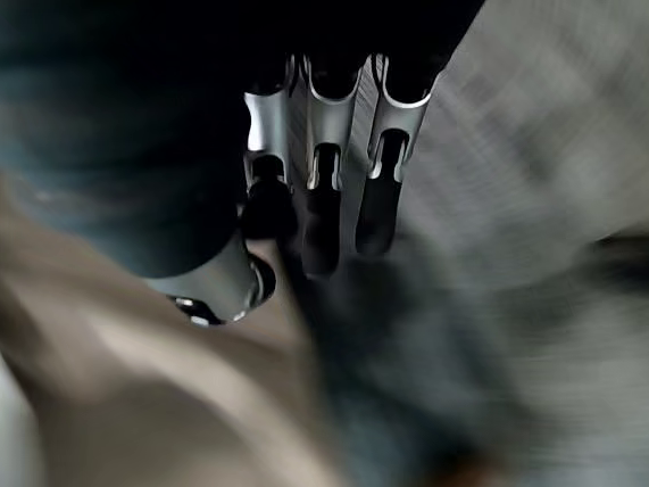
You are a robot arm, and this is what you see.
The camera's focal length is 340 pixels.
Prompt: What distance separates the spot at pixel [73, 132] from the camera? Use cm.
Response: The camera is separated from the spot at pixel [73, 132] by 4.6 centimetres.

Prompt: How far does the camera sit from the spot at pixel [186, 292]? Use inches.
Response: The distance between the lens and the spot at pixel [186, 292] is 3.2 inches.

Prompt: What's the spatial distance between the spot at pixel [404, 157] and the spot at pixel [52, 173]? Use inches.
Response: Straight-line distance, the spot at pixel [404, 157] to the spot at pixel [52, 173]: 4.1 inches.

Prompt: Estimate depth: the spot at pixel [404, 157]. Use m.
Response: The spot at pixel [404, 157] sits 0.126 metres from the camera.

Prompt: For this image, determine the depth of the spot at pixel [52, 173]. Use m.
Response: From where the picture was taken, the spot at pixel [52, 173] is about 0.050 metres away.

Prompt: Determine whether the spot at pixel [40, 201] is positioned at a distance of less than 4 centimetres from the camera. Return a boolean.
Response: False

